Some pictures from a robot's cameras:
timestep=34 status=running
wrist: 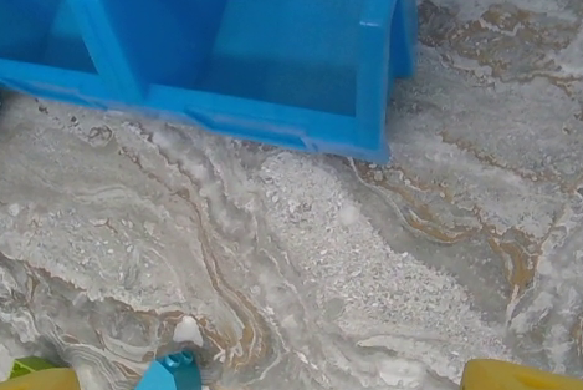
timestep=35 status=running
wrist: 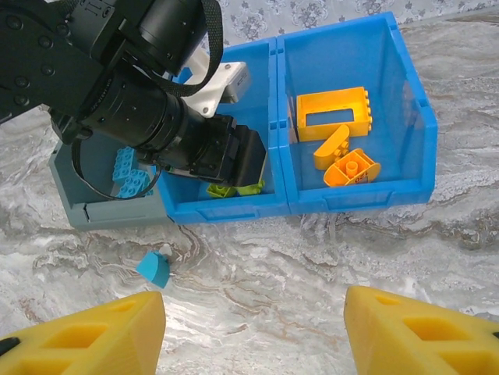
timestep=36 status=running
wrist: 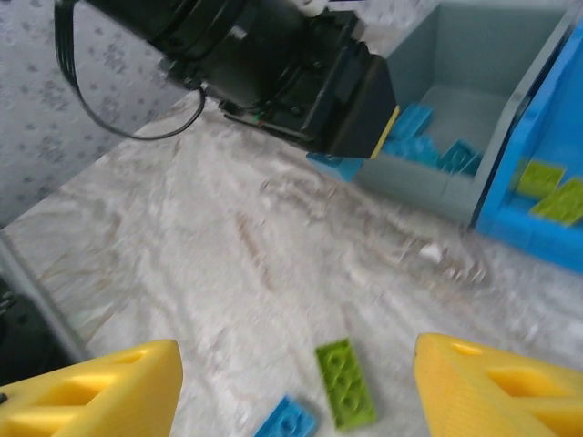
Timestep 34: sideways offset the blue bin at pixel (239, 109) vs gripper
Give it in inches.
left 0.5 inches
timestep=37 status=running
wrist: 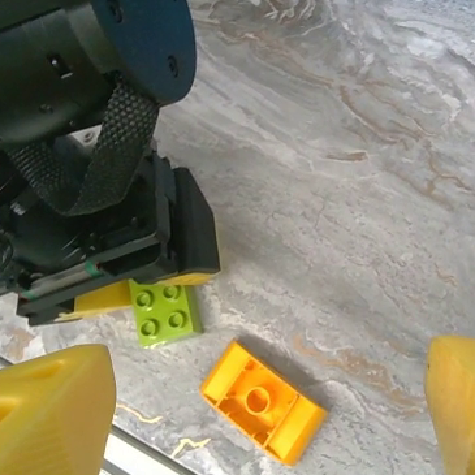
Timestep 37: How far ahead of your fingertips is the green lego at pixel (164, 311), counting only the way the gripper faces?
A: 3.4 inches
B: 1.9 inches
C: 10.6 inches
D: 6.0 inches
D
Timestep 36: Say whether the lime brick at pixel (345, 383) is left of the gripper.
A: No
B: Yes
A
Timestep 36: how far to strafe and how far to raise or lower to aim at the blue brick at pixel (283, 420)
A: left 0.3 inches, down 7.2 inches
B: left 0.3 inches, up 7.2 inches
A
